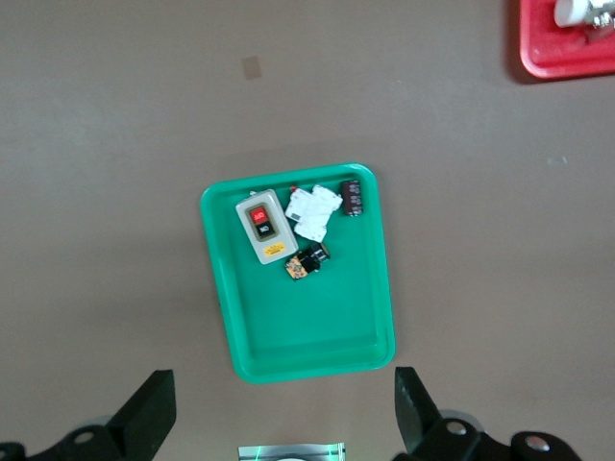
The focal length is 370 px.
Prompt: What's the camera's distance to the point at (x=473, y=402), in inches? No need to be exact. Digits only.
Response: 25

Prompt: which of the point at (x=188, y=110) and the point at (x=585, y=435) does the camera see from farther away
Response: point at (x=585, y=435)

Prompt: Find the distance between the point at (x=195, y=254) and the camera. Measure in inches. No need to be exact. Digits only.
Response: 23

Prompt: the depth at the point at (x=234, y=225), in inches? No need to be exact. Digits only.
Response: 23

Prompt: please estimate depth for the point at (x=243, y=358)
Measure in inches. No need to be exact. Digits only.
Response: 24

